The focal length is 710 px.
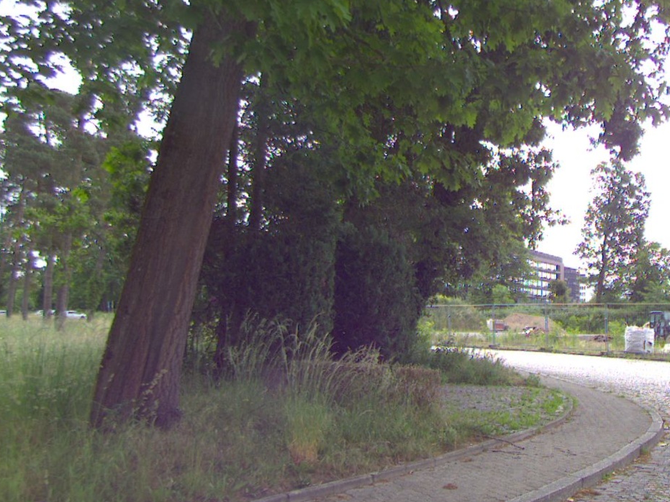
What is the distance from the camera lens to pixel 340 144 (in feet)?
34.6

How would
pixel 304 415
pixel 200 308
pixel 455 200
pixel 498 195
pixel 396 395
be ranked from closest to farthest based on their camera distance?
pixel 304 415, pixel 396 395, pixel 200 308, pixel 455 200, pixel 498 195

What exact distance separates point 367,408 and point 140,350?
233 centimetres

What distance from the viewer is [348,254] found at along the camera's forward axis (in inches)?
572

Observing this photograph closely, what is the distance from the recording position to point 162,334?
679cm

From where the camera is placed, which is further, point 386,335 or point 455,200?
point 455,200

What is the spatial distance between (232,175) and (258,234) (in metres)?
3.04

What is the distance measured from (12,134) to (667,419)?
194ft

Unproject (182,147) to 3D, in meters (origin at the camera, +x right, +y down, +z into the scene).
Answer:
(-1.37, -0.90, 6.83)

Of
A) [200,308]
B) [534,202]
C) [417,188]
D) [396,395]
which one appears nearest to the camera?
[396,395]

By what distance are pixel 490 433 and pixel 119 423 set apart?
416 cm

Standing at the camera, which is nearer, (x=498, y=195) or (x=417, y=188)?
(x=417, y=188)

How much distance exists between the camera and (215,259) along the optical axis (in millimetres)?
11271

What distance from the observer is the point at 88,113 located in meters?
7.91

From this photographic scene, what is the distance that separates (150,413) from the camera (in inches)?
254

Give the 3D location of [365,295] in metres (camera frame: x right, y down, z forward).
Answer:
(0.65, 0.88, 14.42)

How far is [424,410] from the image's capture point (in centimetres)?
821

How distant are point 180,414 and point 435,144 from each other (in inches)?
134

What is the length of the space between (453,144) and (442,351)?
11.4 meters

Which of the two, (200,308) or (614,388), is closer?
(200,308)

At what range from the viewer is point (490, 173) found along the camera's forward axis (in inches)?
863

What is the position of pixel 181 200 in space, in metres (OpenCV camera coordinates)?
(-1.39, -0.43, 6.83)

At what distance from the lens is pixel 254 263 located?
11.2 metres
